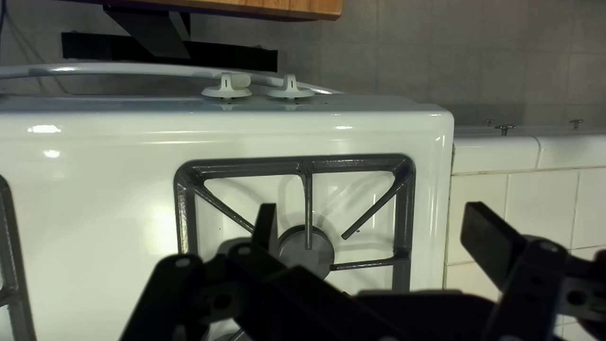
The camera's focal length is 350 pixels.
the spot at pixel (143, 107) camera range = 33.1 cm
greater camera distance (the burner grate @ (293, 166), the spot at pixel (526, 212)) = The spot at pixel (526, 212)
